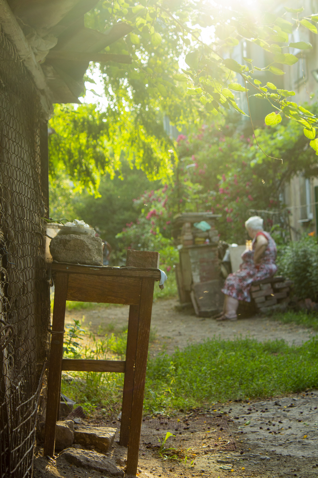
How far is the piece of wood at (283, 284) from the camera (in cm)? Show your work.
Endpoints: (272, 286), (292, 282)
Actual span ≈ 37.1 cm
Span in the image = √((292 − 272)² + (286 − 282)²) = 20 px
Focal length ≈ 390 px
Distance from the camera = focal length × actual span / span in the image = 390 × 37.1 / 20 = 723.5 cm
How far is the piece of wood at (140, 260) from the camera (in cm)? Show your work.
Endpoints: (126, 257), (159, 260)
Actual span ≈ 19.4 cm
Span in the image = √((159 − 126)² + (260 − 257)²) = 33 px
Distance from the camera = focal length × actual span / span in the image = 390 × 19.4 / 33 = 229.3 cm
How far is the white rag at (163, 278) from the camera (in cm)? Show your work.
Endpoints: (162, 270), (162, 289)
Actual span ≈ 11.1 cm
Span in the image = 289 − 270 = 19 px
Distance from the camera = focal length × actual span / span in the image = 390 × 11.1 / 19 = 227.8 cm
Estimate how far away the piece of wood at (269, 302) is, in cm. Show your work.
Endpoints: (259, 307), (277, 301)
Actual span ≈ 35.0 cm
Span in the image = √((277 − 259)² + (307 − 301)²) = 19 px
Distance from the camera = focal length × actual span / span in the image = 390 × 35.0 / 19 = 718.4 cm
